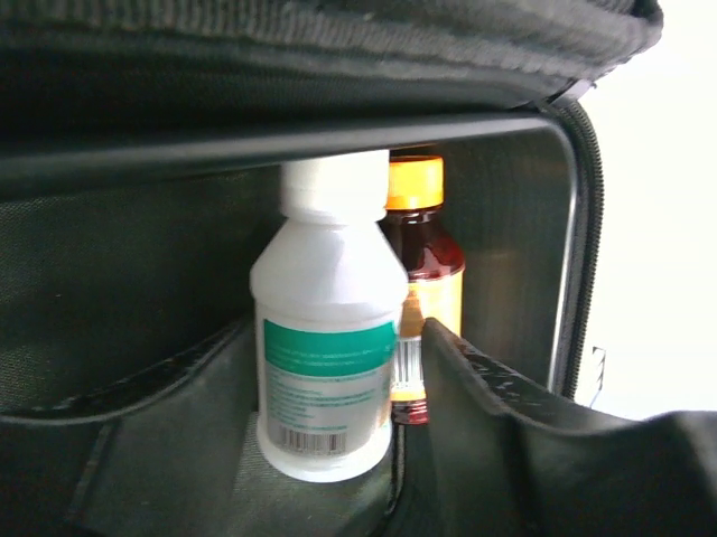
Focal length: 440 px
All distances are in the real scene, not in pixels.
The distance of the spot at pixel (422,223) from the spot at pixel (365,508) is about 161 millimeters.
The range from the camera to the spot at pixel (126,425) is 62 millimeters.
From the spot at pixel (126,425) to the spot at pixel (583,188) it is 137 millimeters.
